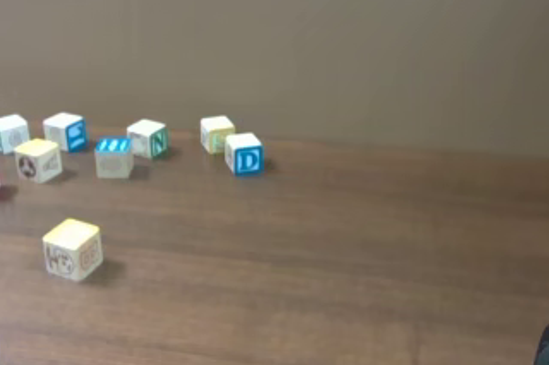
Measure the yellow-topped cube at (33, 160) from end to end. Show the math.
True span ≈ 3.9 cm
Edges: (16, 163), (58, 158)
Span in the image = √((58 - 16)² + (163 - 158)²) = 42 px
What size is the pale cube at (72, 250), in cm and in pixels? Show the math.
True span ≈ 4.3 cm
Edges: (72, 220), (72, 280)
Span in the image = 280 - 220 = 60 px
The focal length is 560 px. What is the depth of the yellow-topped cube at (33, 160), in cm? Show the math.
Depth = focal length · true span / span in the image = 560 · 3.9 / 42 = 52.0 cm
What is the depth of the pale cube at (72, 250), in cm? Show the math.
Depth = focal length · true span / span in the image = 560 · 4.3 / 60 = 40.1 cm
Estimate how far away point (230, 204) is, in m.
0.504
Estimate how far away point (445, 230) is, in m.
0.477
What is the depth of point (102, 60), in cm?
63.4
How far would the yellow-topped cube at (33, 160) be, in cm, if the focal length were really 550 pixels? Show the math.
Depth = focal length · true span / span in the image = 550 · 3.9 / 42 = 51.1 cm
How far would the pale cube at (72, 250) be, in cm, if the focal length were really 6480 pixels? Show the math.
Depth = focal length · true span / span in the image = 6480 · 4.3 / 60 = 464.4 cm
